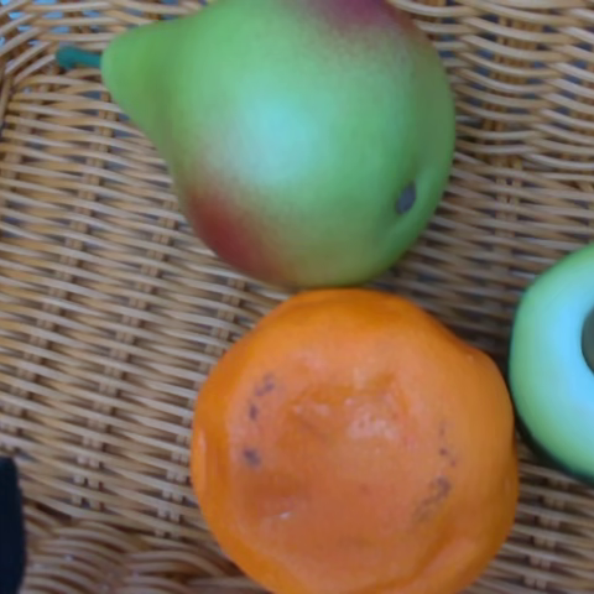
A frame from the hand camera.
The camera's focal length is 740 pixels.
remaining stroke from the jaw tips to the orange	2.8 cm
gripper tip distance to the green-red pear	6.7 cm
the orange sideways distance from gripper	right by 0.7 cm
